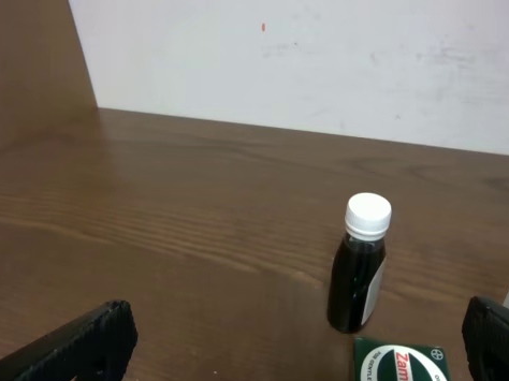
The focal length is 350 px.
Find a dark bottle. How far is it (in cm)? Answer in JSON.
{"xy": [361, 253], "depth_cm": 24.1}
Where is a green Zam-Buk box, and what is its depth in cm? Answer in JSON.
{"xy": [390, 365], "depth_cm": 22.8}
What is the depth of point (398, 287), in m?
0.323
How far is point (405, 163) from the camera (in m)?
0.530
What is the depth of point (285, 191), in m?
0.457
